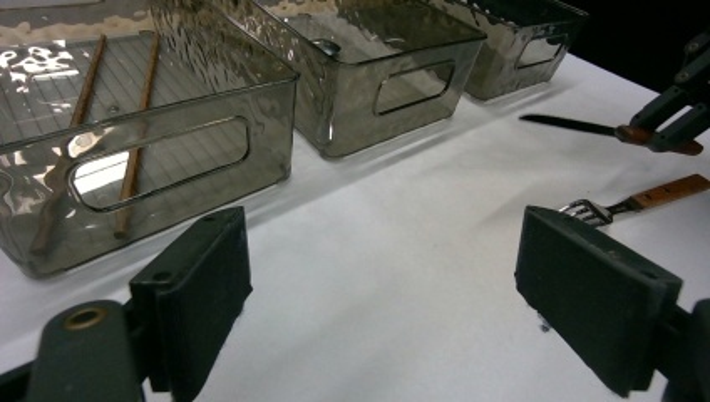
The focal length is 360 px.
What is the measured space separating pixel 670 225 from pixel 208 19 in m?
0.382

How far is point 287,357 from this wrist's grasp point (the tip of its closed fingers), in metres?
0.093

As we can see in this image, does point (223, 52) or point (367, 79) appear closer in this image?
point (367, 79)

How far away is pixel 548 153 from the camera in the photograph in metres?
0.328

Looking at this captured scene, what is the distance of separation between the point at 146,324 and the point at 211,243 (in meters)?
0.020

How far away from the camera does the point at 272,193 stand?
0.237m

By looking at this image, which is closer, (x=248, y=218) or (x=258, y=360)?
(x=258, y=360)

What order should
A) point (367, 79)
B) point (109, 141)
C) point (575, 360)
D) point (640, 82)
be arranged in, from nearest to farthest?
point (109, 141) → point (575, 360) → point (367, 79) → point (640, 82)

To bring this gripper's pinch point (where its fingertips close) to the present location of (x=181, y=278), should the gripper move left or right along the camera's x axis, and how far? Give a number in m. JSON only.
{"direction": "left", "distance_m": 0.041}

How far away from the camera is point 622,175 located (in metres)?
0.322

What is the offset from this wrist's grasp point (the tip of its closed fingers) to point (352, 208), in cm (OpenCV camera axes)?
(-1.1, -0.1, 12.6)

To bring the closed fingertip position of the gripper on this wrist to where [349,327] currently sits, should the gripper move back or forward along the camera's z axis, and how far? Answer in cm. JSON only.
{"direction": "forward", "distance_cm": 6.8}

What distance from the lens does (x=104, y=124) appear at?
0.146m

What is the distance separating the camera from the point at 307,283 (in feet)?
0.636

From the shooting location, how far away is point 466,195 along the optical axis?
268mm

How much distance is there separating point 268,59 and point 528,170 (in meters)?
0.223

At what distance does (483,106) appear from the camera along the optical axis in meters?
0.369

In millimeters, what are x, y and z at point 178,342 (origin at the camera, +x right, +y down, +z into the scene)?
(-31, 25, 64)

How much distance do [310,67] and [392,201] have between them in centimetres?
10.4

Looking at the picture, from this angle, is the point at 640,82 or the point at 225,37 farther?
the point at 640,82

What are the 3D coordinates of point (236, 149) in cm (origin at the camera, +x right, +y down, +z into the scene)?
(-8.2, -3.6, 25.6)

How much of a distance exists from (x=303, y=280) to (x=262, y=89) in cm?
10.2

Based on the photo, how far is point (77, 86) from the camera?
0.284 m

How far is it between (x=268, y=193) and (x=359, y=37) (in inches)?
10.02

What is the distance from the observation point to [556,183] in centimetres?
29.6

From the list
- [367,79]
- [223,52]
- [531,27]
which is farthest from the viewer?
[531,27]

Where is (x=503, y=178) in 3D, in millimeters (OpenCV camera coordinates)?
(120, -18, 290)
